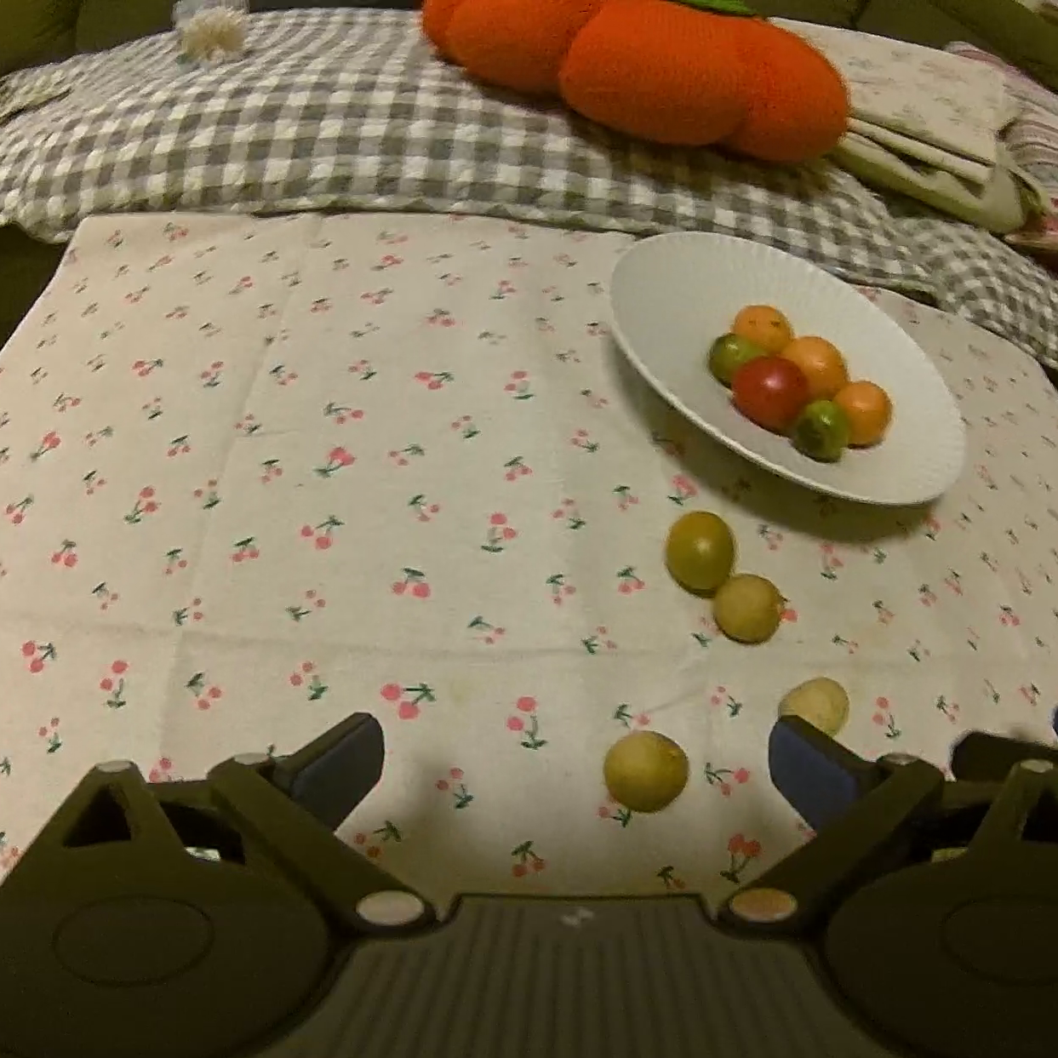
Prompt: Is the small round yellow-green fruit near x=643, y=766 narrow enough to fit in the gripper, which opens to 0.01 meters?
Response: No

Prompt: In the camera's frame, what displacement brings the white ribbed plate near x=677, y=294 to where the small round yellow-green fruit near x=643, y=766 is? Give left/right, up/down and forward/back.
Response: Left: 0.035 meters, down: 0.215 meters, back: 0.136 meters

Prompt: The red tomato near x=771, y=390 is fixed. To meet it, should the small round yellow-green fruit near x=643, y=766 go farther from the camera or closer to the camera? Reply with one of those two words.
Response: Farther

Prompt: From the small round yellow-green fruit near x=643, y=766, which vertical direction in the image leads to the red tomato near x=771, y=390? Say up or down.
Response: Up

